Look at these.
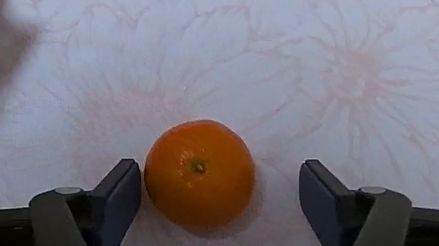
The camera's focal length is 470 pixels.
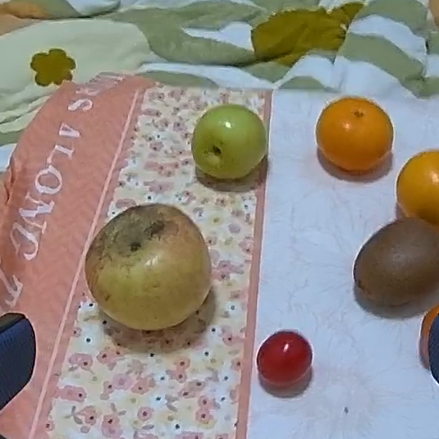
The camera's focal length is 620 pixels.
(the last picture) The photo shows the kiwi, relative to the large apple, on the right.
